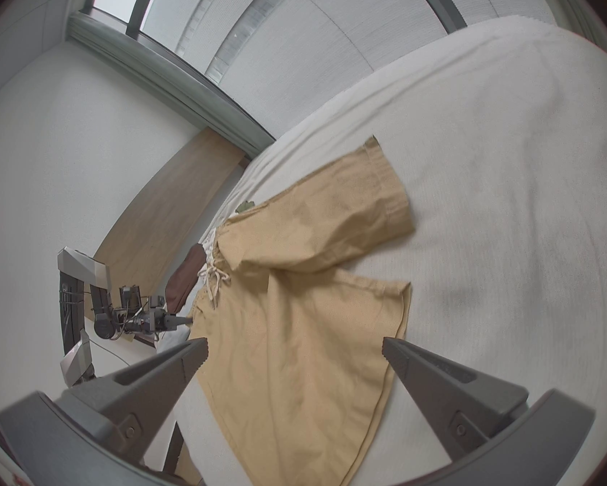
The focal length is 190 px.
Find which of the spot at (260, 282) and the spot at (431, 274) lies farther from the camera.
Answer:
spot at (260, 282)
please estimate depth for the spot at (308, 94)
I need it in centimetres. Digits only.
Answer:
99.4
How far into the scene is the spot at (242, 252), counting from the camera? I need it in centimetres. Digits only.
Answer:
35.2
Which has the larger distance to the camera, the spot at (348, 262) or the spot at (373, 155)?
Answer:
spot at (373, 155)
